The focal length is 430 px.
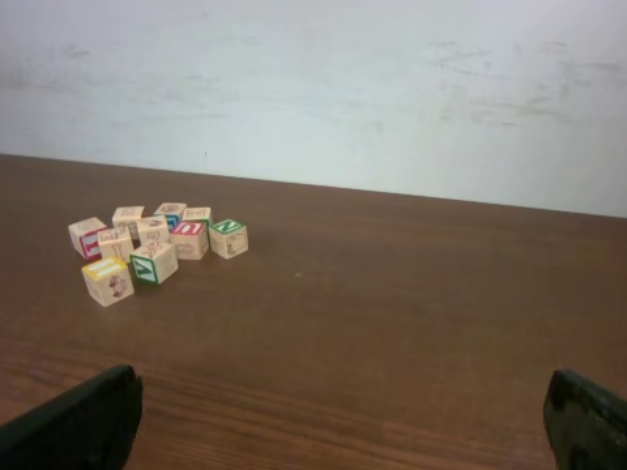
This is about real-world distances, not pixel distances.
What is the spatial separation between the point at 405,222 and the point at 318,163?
0.559 feet

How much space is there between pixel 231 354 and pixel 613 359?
0.310m

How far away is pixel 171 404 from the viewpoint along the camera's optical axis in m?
0.301

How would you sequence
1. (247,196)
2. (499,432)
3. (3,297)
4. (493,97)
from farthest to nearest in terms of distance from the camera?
1. (247,196)
2. (493,97)
3. (3,297)
4. (499,432)

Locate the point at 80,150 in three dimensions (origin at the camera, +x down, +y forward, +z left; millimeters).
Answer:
(-141, 728, 387)

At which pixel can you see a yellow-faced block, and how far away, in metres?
[107,280], 0.393 metres

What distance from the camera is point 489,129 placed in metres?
0.547

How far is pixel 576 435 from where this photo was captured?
8.0cm

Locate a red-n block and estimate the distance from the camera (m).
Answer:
(190,238), 0.453 m

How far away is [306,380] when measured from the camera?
318mm

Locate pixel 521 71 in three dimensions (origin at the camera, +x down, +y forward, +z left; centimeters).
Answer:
(-20.2, 50.2, -25.6)

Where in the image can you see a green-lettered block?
(152, 265)

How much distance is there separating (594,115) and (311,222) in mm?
380

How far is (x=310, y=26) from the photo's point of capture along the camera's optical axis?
544 millimetres

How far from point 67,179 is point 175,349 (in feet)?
1.481

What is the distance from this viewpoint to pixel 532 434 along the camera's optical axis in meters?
0.273

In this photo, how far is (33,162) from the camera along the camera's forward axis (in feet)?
2.419

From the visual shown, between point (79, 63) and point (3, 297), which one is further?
point (79, 63)

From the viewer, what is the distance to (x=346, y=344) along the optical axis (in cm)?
35.2

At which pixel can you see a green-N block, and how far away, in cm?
[227,235], 45.9 cm

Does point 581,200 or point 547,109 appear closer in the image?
point 547,109
